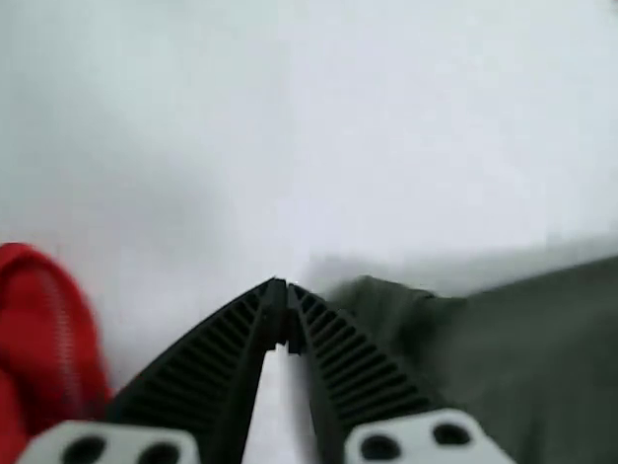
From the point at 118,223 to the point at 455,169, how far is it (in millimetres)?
135

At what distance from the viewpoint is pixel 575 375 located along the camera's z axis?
179mm

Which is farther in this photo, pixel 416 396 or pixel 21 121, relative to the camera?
pixel 21 121

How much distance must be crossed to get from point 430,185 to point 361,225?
3.0 centimetres

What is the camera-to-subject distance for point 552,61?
0.161 m

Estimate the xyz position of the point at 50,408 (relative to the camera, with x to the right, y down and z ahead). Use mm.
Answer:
(-103, 70, 179)

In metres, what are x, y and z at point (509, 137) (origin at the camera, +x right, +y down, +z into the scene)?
(0.074, -0.035, 0.165)

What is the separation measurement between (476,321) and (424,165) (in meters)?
0.064

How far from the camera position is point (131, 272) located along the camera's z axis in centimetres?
18.4

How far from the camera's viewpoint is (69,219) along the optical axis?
7.18 inches

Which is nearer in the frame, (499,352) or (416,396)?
(416,396)

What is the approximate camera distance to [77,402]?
0.180 m

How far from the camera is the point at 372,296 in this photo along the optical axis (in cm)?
17.2

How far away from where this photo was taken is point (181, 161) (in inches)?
6.94

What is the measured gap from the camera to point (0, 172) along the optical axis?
18.2 centimetres

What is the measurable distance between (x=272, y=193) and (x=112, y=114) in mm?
71

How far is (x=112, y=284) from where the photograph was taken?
185mm

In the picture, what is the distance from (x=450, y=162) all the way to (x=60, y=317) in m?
0.165

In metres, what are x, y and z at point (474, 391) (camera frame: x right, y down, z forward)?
(0.065, 0.063, 0.177)

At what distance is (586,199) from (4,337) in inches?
9.00
